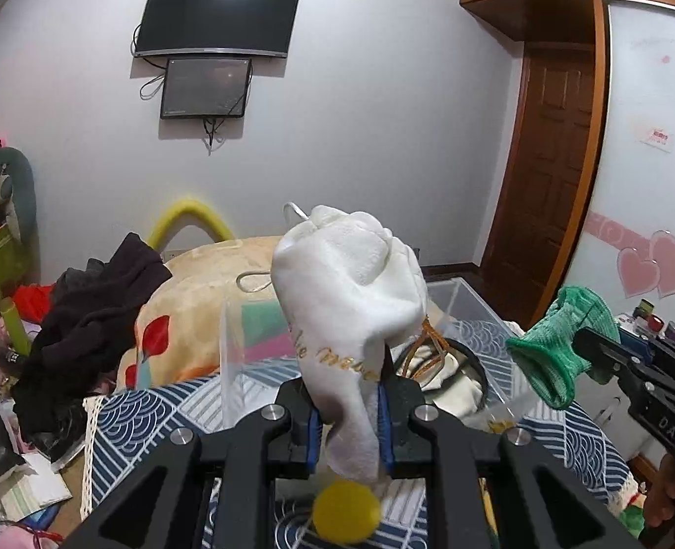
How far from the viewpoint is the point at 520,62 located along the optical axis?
159.4 centimetres

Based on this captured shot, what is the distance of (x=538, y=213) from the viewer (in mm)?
1756

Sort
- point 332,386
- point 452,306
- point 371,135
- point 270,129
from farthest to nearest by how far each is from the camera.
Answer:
point 371,135, point 270,129, point 452,306, point 332,386

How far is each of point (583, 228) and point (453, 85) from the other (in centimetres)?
122.3

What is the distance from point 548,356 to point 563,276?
1.344m

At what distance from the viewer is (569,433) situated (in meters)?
0.223

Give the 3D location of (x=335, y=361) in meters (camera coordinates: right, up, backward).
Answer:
(-0.001, -0.024, -0.081)

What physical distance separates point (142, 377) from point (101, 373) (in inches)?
7.69

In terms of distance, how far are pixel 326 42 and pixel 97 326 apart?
1541 mm

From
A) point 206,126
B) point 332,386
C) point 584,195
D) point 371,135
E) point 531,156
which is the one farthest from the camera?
point 531,156

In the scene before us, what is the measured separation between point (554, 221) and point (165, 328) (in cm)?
216.7

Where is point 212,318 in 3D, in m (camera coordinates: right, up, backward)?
(-0.236, -0.082, -0.532)

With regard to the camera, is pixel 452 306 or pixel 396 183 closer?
pixel 452 306

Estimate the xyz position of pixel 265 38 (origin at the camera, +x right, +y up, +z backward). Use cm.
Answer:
(-34.4, 108.0, -104.9)

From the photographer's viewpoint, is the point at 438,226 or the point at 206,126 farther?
the point at 438,226

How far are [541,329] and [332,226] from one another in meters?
0.146

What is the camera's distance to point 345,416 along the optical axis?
8.0 cm

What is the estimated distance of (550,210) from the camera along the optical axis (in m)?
1.661

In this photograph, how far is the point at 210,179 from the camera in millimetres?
1330

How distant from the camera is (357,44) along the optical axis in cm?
126.4

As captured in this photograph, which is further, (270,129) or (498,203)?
(498,203)

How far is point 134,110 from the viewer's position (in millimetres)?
1006

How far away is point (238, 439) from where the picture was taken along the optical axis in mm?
66
